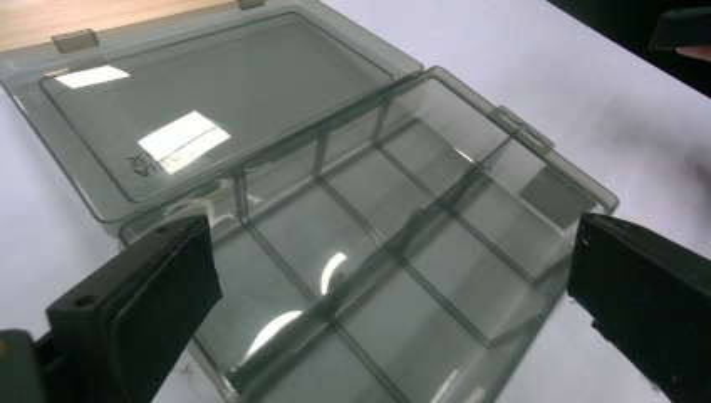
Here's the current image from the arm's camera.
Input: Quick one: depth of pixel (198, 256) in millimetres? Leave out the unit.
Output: 77
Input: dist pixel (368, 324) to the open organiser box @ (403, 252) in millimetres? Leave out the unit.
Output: 44
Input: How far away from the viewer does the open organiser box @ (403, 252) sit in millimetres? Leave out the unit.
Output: 192
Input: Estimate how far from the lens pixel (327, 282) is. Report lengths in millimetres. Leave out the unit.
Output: 175
